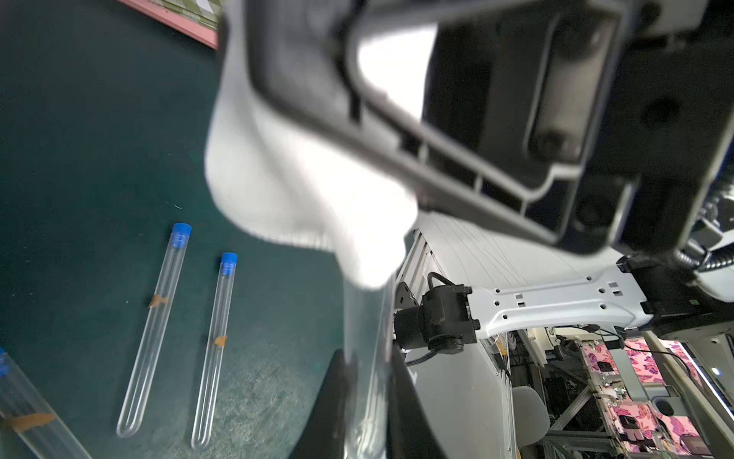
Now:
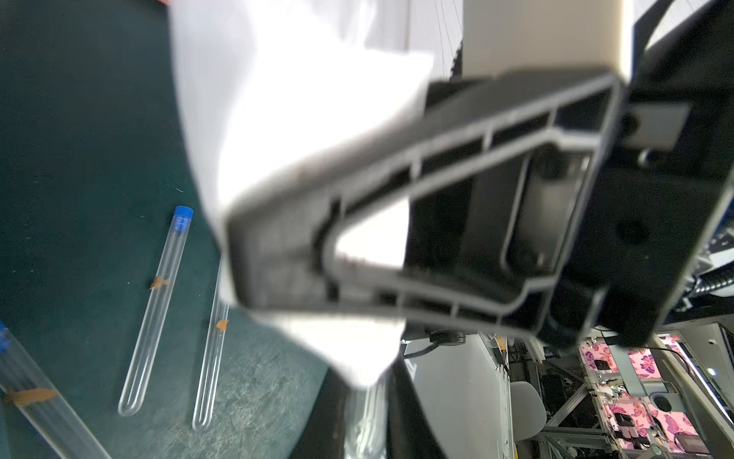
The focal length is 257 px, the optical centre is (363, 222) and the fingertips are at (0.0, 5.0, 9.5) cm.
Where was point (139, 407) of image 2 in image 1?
[138, 427]
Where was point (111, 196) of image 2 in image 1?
[108, 215]
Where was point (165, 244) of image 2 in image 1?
[163, 262]
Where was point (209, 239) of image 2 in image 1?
[208, 253]
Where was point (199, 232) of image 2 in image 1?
[197, 248]
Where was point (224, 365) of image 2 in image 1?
[223, 381]
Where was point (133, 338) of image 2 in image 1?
[132, 357]
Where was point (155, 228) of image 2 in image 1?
[152, 247]
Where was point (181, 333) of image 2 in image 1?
[180, 350]
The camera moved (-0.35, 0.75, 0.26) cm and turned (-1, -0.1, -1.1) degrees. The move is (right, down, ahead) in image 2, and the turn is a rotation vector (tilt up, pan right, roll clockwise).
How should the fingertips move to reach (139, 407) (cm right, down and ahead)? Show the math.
Match in image 1: (138, 427)
Lens distortion: small
Without the rotation = (138, 427) rotated by (1, 0.1, 1.1) degrees = (138, 415)
Disparity in y = 415 - 407 = 8 px, too small to triangulate
Estimated depth ≈ 19.0 cm
Right of the camera ≈ -16.5 cm
Down from the camera ≈ 12.9 cm
From the fingertips = (right, down, depth) - fingertips = (-16.5, 12.9, 19.0) - (0.0, 5.0, 9.5) = (-16.5, 7.9, 9.5) cm
Between the fingers? no
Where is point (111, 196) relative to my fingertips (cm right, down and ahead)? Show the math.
Match in image 1: (108, 215)
Lens distortion: small, but non-square pixels can throw off triangulation
Estimated depth ≈ 22.1 cm
Right of the camera = (x - centre x) × depth / focal length = (111 - 363) × 22.1 / 257 = -21.7 cm
Down from the camera = (y - centre y) × depth / focal length = (196 - 222) × 22.1 / 257 = -2.2 cm
From the fingertips = (right, down, depth) - fingertips = (-21.7, -2.2, 22.1) - (0.0, 5.0, 9.5) = (-21.7, -7.2, 12.6) cm
Between the fingers? no
